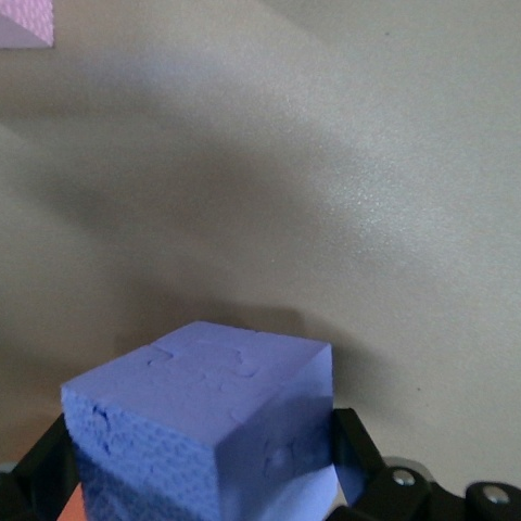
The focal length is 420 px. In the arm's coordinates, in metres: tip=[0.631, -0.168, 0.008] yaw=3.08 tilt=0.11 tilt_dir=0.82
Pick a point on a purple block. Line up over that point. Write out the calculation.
Purple block: pixel (203, 403)
Spot straight below the gripper: (214, 398)
Error right in the picture ≈ 0.005 m, after correcting for the viewing angle (in raw pixels, the point is left of the landing spot)
Error up in the picture ≈ 0.032 m
Picture right, in the arm's axes = (cos(yaw), sin(yaw)) = (cos(3.08), sin(3.08)) = (-0.998, 0.062)
Picture up, in the arm's axes = (-sin(yaw), cos(yaw)) = (-0.062, -0.998)
Move = error right · picture right + error up · picture up = 0.005 · (-0.998, 0.062) + 0.032 · (-0.062, -0.998) = (-0.007, -0.032) m
New position = tip + move = (0.631, -0.168) + (-0.007, -0.032) = (0.624, -0.200) m
Distance to move = √((-0.007)² + (-0.032)²) = 0.033 m
Lined up already (within 0.02 m)? 0.033 ≥ 0.02, so no
